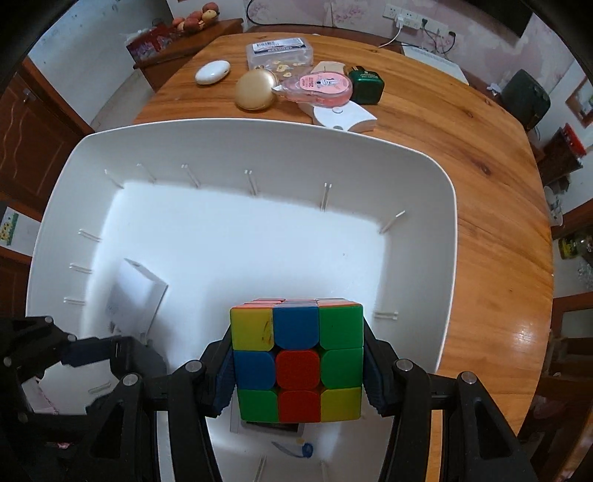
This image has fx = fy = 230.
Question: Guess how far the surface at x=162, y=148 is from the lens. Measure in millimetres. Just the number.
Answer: 138

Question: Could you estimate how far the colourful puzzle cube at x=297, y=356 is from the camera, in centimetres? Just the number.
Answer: 8.4

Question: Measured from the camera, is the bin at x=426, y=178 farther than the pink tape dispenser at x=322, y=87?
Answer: no

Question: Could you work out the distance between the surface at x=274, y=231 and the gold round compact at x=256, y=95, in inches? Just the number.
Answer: 6.1

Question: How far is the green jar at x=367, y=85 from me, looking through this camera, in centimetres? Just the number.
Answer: 18.3

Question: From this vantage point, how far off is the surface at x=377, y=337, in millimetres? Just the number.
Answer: 154

